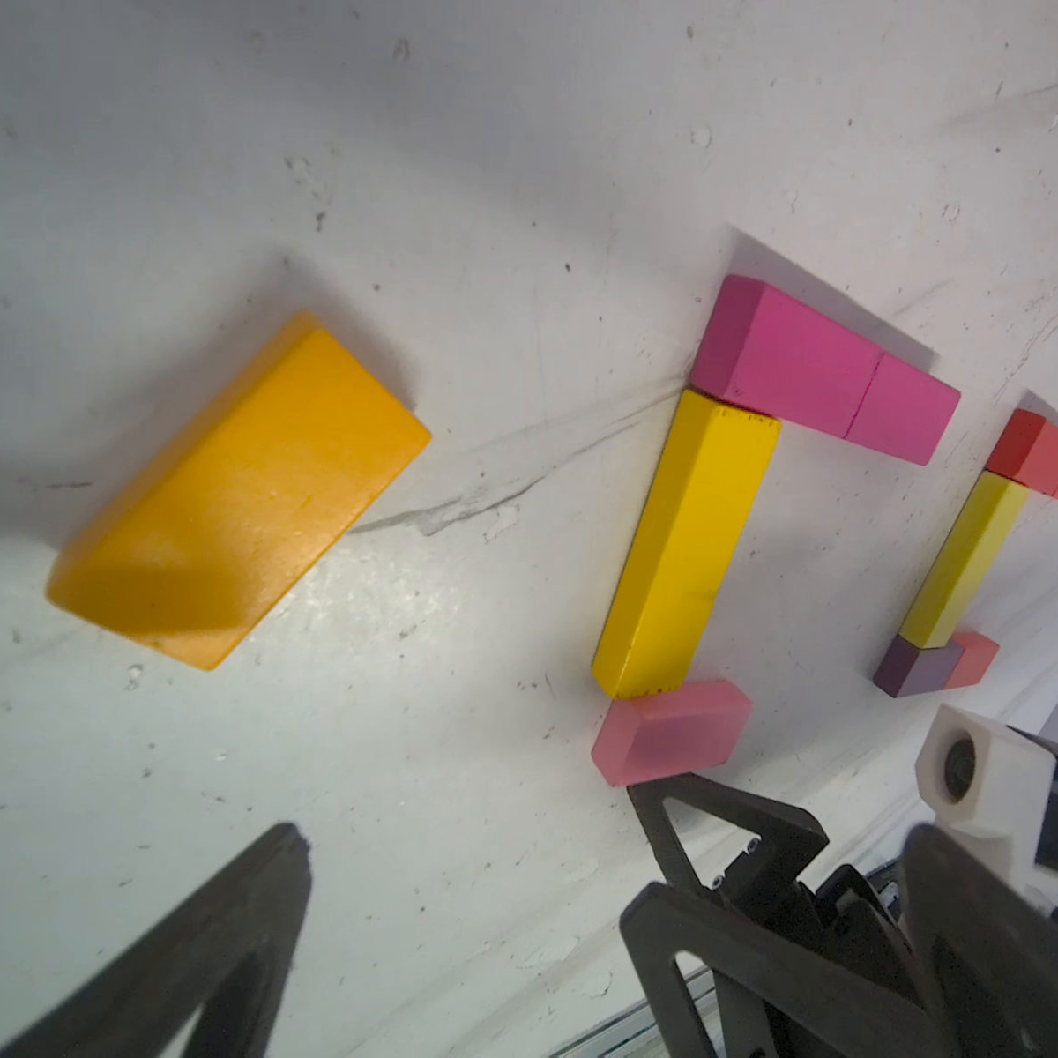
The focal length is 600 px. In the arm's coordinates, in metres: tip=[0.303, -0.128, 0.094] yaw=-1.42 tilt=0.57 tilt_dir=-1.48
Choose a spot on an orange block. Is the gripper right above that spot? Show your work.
Orange block: pixel (241, 495)
Spot straight below the gripper: (451, 605)
Offset right in the image ≈ -0.036 m
Offset up in the image ≈ 0.046 m
Image right, in the arm's axes = (cos(yaw), sin(yaw)) = (cos(-1.42), sin(-1.42)) = (0.150, -0.989)
Image up, in the arm's axes = (-sin(yaw), cos(yaw)) = (0.989, 0.150)
Move = offset right * image right + offset up * image up = -0.036 * (0.150, -0.989) + 0.046 * (0.989, 0.150) = (0.040, 0.043) m
Goal = tip + move = (0.303, -0.128) + (0.040, 0.043) = (0.343, -0.085) m
Length of the move = sqrt(0.040^2 + 0.043^2) = 0.059 m
Lined up (within 0.02 m)? 0.059 >= 0.02, so no
